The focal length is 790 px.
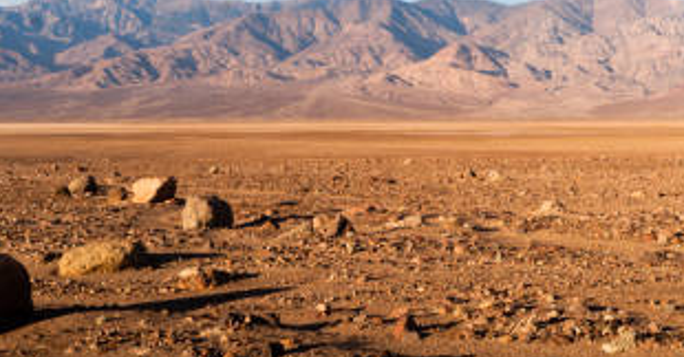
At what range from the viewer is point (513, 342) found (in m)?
7.12

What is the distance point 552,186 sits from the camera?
2124cm

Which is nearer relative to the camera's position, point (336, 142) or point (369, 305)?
point (369, 305)

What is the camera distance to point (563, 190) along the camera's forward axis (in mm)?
19930

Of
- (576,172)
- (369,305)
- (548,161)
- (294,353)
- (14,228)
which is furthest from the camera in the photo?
(548,161)

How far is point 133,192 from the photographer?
1869 centimetres

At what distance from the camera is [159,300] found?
920cm

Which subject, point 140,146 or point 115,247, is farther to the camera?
point 140,146

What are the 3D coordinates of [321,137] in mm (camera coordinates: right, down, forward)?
(-1455, -3040, 59528)

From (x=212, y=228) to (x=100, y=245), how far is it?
139 inches

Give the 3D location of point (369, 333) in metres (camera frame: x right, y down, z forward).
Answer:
(0.28, 1.48, 7.63)

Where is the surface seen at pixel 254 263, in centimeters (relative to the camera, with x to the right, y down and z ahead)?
(-116, 116, 1108)

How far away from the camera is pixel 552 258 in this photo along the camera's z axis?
10.8 m

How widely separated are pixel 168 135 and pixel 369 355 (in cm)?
6034

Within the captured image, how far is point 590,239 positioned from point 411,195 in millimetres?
7898

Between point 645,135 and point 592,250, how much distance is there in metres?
50.8

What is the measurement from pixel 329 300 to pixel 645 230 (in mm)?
6435

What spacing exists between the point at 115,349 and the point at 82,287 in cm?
276

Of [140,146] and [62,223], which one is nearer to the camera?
[62,223]

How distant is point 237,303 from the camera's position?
9.03 meters

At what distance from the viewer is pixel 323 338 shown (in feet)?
24.6

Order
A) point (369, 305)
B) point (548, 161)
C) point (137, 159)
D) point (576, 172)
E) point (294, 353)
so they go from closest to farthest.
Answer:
point (294, 353), point (369, 305), point (576, 172), point (548, 161), point (137, 159)

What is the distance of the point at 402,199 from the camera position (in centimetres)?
1894
